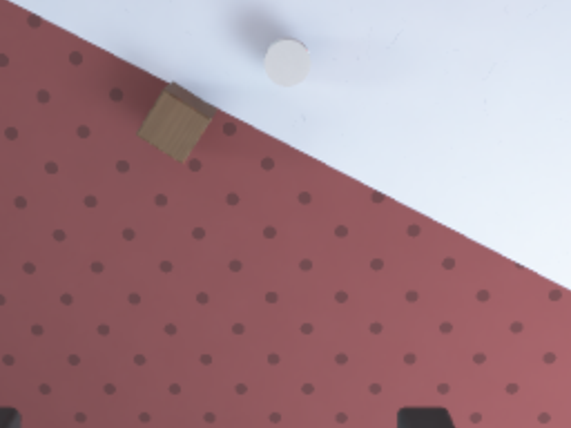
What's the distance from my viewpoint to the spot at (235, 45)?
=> roughly 0.406 m
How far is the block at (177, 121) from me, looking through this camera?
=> roughly 0.388 m
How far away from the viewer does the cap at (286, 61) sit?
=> roughly 0.381 m
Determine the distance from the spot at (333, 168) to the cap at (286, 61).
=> roughly 0.090 m
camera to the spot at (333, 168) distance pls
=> roughly 0.436 m
